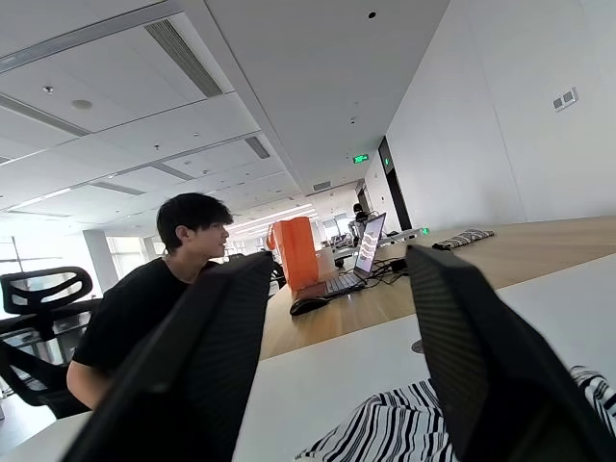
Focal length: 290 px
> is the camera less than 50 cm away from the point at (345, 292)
no
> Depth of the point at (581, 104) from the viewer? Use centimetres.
118.7 cm
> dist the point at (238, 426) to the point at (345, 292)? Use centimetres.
90.4 cm
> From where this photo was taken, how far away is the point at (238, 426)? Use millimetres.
72 mm
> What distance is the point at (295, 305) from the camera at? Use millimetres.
920 mm
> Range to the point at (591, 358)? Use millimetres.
281 mm
